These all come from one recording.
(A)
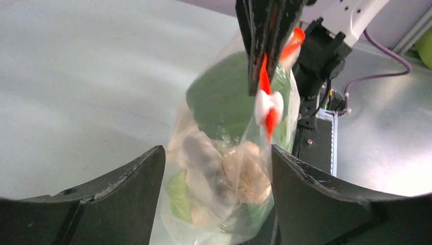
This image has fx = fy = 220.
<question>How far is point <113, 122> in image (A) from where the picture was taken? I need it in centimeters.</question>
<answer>39.0 cm</answer>
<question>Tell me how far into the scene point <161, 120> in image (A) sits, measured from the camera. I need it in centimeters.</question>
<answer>40.5 cm</answer>
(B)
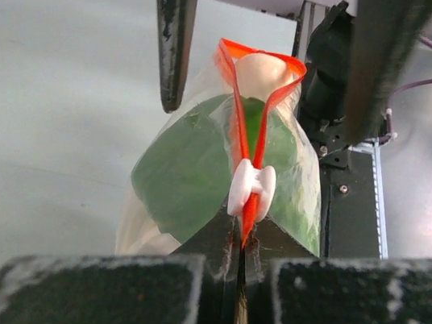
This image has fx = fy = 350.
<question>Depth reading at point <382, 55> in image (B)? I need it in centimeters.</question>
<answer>10.1 cm</answer>
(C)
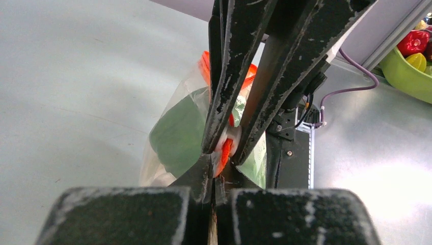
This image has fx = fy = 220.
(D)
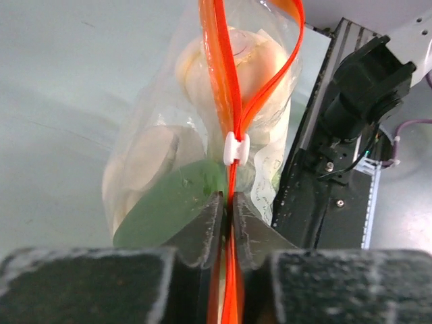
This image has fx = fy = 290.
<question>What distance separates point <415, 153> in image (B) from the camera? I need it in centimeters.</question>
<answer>46.3 cm</answer>
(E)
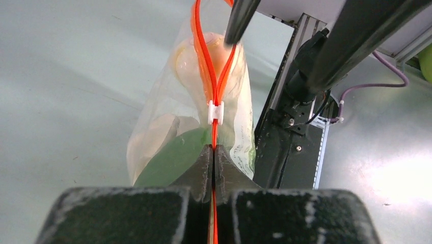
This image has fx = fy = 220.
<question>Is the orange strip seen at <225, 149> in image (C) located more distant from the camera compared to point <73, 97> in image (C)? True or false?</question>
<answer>false</answer>
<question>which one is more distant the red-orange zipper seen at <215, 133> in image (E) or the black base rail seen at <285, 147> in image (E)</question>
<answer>the black base rail</answer>
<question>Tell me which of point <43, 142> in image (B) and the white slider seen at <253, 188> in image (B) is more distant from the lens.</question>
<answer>point <43, 142> in image (B)</answer>
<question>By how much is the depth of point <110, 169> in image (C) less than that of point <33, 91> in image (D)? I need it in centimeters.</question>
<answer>7.8 cm</answer>
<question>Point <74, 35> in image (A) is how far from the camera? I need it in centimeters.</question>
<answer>51.6 cm</answer>
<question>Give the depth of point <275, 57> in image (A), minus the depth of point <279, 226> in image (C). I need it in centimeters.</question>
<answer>10.4 cm</answer>
